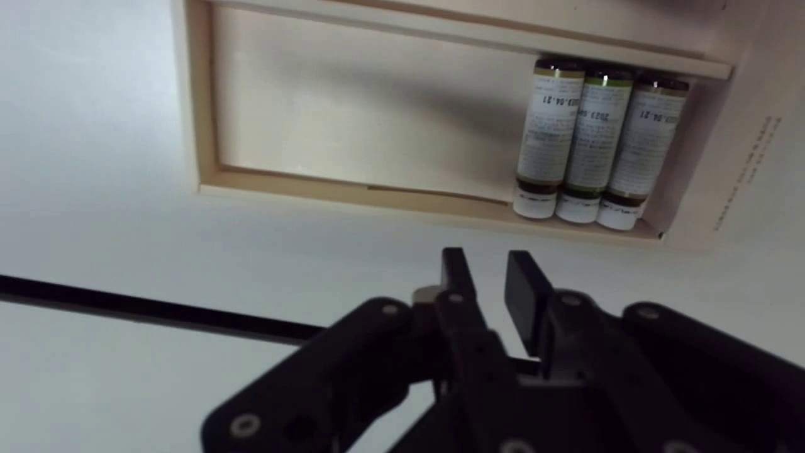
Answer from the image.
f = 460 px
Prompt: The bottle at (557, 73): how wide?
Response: About 2.3cm.

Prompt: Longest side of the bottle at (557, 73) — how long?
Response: I make the bottle at (557, 73) about 7.9cm.

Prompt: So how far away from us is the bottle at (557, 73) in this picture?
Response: Close to 21.3cm.

